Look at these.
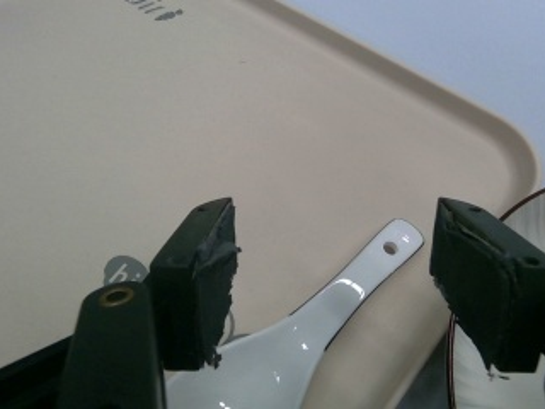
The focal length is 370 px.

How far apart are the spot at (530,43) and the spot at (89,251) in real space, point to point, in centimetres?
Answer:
28.5
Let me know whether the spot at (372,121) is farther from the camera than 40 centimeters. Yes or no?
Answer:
no
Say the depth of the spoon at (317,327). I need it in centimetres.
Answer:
14.3
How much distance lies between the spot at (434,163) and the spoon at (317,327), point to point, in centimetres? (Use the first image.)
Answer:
10.5
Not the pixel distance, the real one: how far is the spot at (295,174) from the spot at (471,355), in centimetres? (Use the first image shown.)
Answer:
11.1
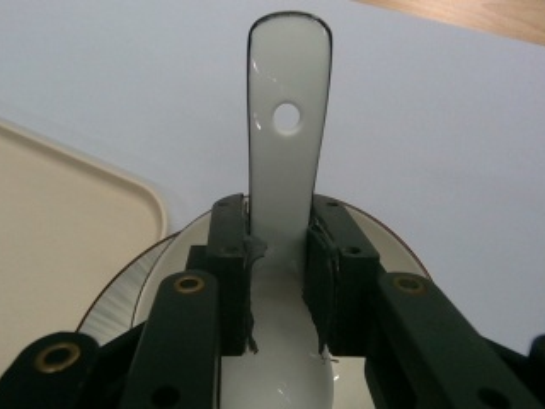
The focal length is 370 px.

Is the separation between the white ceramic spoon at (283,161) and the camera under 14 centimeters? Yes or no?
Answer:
yes
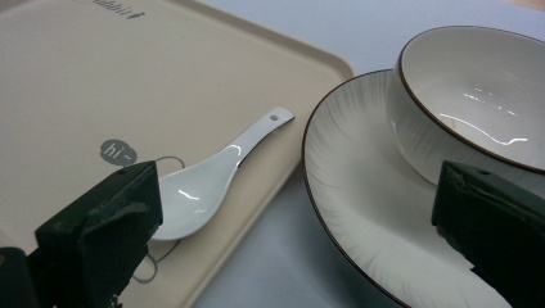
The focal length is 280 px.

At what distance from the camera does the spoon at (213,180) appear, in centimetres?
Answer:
18.1
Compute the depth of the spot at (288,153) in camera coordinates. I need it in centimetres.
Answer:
20.4
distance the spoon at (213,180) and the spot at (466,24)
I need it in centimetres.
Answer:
33.7
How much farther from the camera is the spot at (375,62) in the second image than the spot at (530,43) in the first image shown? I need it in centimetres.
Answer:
7.5
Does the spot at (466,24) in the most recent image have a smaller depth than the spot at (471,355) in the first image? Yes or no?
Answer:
no
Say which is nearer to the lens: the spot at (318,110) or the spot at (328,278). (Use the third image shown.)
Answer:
spot at (328,278)
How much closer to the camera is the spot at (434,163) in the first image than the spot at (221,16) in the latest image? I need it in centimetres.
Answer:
11.5
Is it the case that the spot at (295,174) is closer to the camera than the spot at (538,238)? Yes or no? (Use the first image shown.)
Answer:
no
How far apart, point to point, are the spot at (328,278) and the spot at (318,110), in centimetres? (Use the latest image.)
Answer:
10.5
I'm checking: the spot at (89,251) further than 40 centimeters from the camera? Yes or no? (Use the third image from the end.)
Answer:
no
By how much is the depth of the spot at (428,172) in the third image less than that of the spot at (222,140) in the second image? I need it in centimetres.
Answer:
10.8
